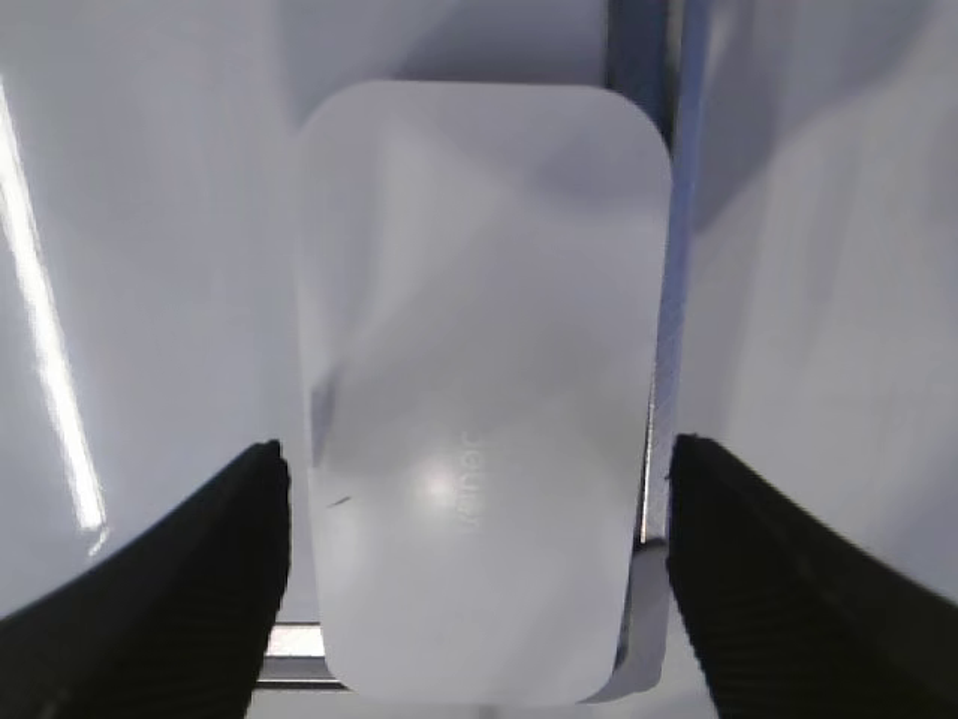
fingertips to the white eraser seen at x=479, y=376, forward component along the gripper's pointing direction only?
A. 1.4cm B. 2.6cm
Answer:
A
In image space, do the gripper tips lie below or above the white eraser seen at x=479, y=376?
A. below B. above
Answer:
A
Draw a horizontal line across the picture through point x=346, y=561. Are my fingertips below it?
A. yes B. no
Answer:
B
